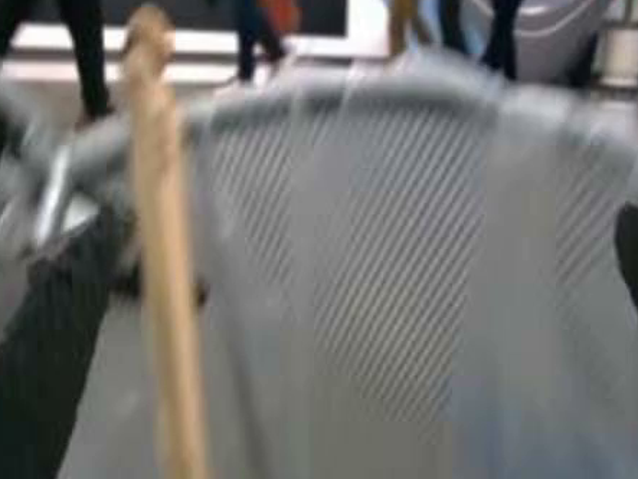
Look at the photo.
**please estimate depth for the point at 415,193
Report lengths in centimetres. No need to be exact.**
23cm

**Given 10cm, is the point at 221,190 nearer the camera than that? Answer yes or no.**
No

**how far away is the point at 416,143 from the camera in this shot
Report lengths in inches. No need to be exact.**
9in

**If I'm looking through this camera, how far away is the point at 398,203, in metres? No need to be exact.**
0.24m

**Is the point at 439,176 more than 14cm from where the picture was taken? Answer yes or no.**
Yes

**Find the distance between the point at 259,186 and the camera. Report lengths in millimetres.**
250mm

